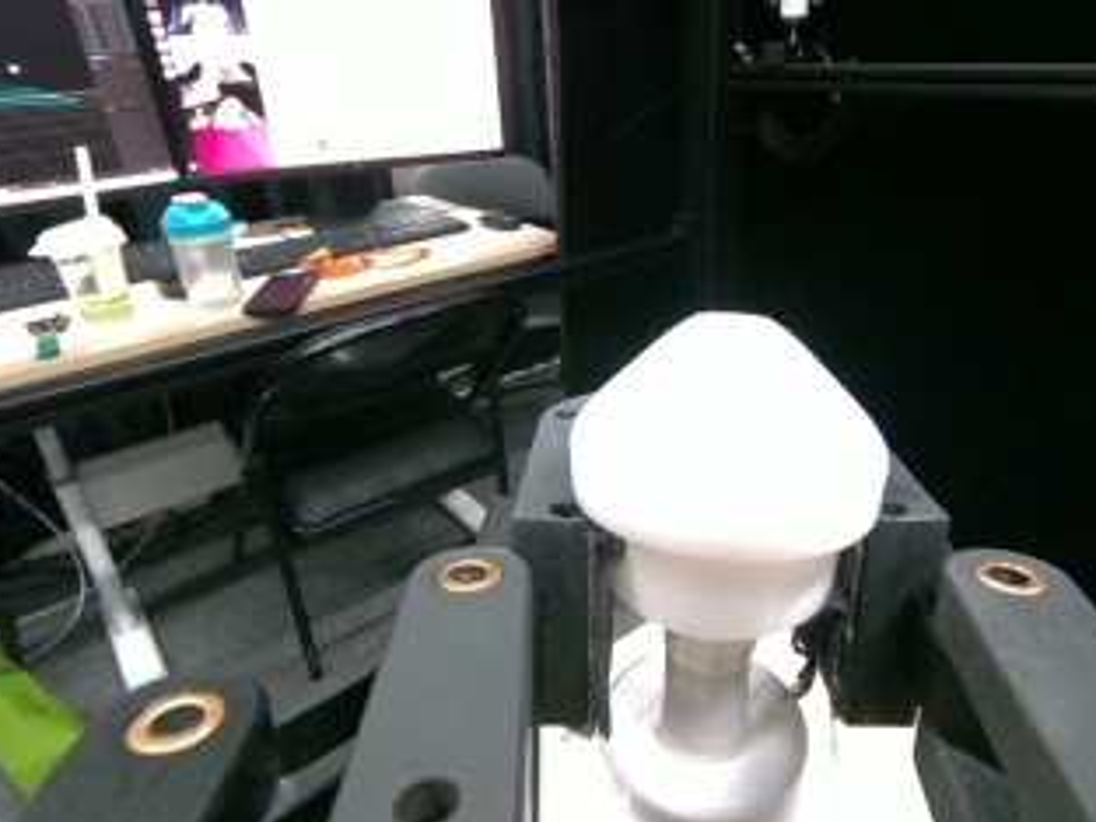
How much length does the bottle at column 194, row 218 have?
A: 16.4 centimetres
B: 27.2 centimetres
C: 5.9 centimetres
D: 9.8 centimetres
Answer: A
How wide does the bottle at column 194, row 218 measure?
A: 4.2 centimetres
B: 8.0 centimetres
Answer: B
